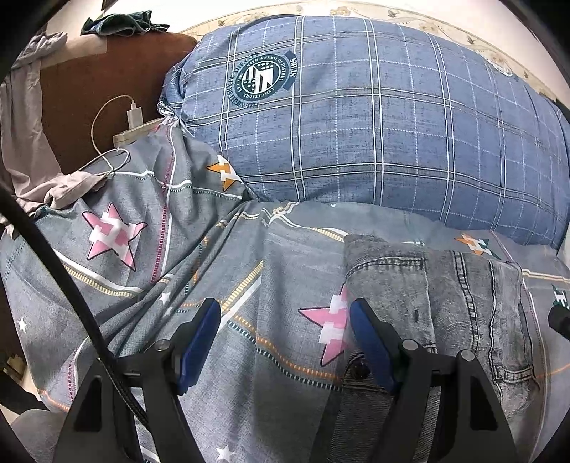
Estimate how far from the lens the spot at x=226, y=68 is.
The spot at x=226, y=68 sits about 36.9 centimetres away.
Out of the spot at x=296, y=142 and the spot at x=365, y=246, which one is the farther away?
That would be the spot at x=296, y=142.
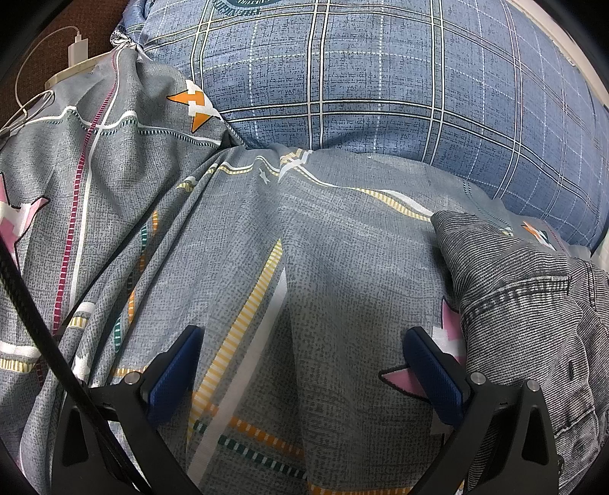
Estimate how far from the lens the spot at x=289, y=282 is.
The spot at x=289, y=282 sits about 11.4 centimetres away.
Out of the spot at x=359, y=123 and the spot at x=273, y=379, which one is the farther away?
That would be the spot at x=359, y=123.
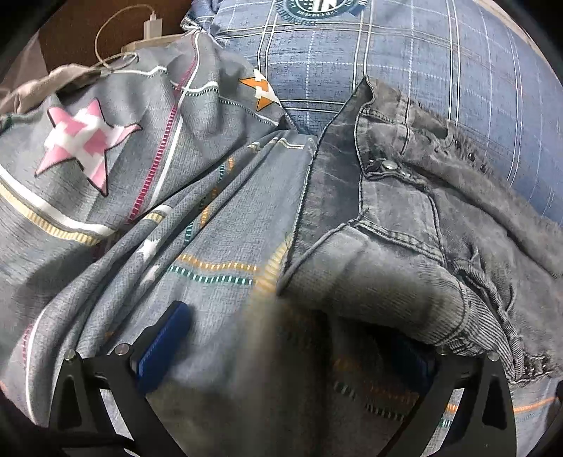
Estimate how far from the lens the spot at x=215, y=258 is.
The spot at x=215, y=258 sits about 13.3 centimetres away.
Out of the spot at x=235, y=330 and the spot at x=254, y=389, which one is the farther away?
That would be the spot at x=235, y=330.
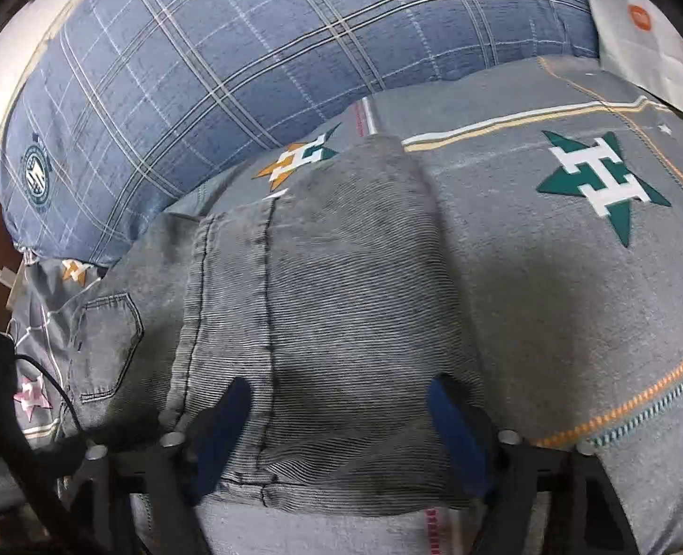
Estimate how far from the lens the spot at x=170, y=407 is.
The spot at x=170, y=407 sits about 14.4 centimetres away.
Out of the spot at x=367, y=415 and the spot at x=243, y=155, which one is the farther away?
That would be the spot at x=243, y=155.
